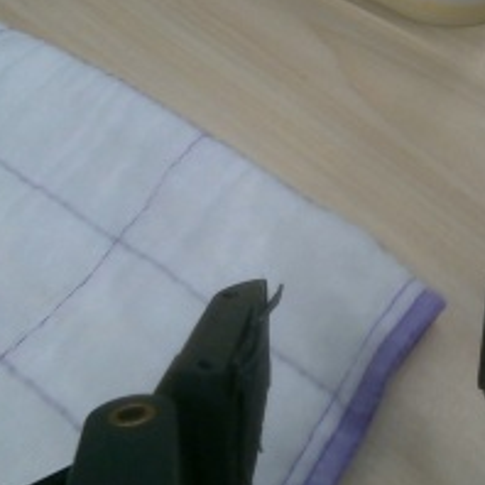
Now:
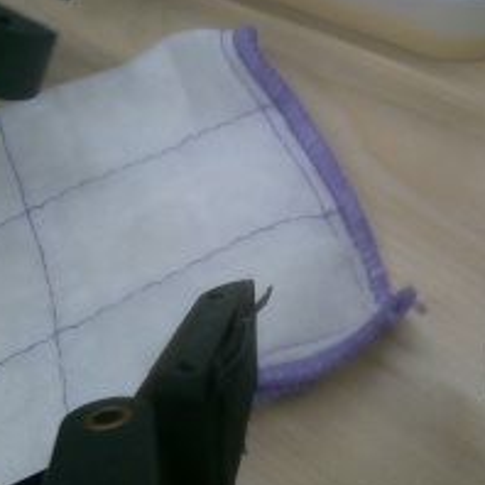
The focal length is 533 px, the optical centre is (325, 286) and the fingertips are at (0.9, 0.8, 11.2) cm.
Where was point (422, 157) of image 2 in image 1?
[398, 97]
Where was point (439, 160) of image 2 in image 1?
[413, 101]
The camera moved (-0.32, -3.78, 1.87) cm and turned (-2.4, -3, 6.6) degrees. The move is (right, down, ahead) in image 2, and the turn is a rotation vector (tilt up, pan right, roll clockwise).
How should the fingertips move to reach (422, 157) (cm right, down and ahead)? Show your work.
In image 1: (398, 97)
Lens distortion: small
Corrected for the turn = (398, 97) rotated by (2.4, 3, -6.6) degrees = (404, 61)
Disparity in y = 61 - 157 = -96 px
Pixels from centre = 61 - 286 = -225 px
Depth = (focal length * move down - pixels from centre * move ahead) / disparity = (533 * (-3.78) - (-225) * 1.87) / (-96) = (-2014.74 - (-420.75)) / (-96) = -1593.99 / (-96) = 16.6 cm
Right of the camera = (x - centre x) * depth / focal length = (422 - 325) * 16.6 / 533 = 3.0 cm
Down from the camera = (y - centre y) * depth / focal length = (157 - 286) * 16.6 / 533 = -4.0 cm
From the fingertips = (right, down, depth) - fingertips = (3.0, -4.0, 16.6) - (0.9, 0.8, 11.2) = (2.1, -4.8, 5.4) cm
Between the fingers? no
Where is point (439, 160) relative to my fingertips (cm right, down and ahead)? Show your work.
In image 1: (413, 101)
Lens distortion: small
Corrected for the turn = (413, 101) rotated by (2.4, 3, -6.6) degrees = (420, 63)
Disparity in y = 63 - 160 = -97 px
Pixels from centre = 63 - 286 = -223 px
Depth = (focal length * move down - pixels from centre * move ahead) / disparity = (533 * (-3.78) - (-223) * 1.87) / (-97) = (-2014.74 - (-417.01)) / (-97) = -1597.73 / (-97) = 16.5 cm
Right of the camera = (x - centre x) * depth / focal length = (439 - 325) * 16.5 / 533 = 3.5 cm
Down from the camera = (y - centre y) * depth / focal length = (160 - 286) * 16.5 / 533 = -3.9 cm
From the fingertips = (right, down, depth) - fingertips = (3.5, -3.9, 16.5) - (0.9, 0.8, 11.2) = (2.6, -4.7, 5.3) cm
Between the fingers? no
